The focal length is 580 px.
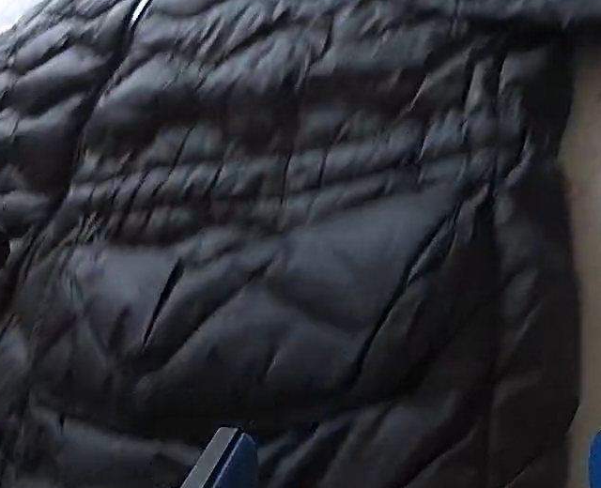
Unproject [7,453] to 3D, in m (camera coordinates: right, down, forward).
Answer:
(-0.163, 0.106, 0.270)

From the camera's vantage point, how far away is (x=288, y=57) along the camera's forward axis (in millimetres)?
327

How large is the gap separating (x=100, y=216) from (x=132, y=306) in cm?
10.7

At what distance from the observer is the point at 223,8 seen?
396mm

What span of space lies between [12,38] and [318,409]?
58.1 centimetres

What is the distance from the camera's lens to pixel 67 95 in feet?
1.424

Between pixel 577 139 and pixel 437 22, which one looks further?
pixel 437 22

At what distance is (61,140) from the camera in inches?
16.13

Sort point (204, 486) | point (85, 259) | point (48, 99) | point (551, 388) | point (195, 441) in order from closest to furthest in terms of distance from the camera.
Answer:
point (204, 486)
point (551, 388)
point (195, 441)
point (85, 259)
point (48, 99)

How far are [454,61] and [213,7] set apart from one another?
0.694 ft

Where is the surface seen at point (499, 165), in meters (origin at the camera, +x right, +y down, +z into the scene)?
(0.082, -0.033, 0.231)

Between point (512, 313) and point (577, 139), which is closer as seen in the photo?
point (512, 313)

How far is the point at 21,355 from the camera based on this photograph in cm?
30.0

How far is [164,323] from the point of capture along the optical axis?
0.770 ft

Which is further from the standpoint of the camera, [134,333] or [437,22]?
[437,22]

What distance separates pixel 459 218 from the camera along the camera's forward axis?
0.212 metres

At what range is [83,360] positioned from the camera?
25.7 centimetres

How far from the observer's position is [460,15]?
0.973ft

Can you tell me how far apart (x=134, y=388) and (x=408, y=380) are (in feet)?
0.381

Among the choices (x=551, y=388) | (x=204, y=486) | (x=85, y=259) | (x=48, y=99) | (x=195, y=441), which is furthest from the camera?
(x=48, y=99)

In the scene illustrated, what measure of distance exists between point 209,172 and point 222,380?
0.454ft

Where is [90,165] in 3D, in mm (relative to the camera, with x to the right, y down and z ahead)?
(-141, -52, 367)

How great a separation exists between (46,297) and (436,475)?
0.234 meters
